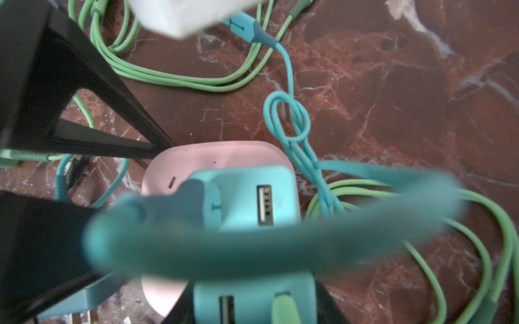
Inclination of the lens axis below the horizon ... 83°
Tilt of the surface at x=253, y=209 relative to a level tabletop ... 4°
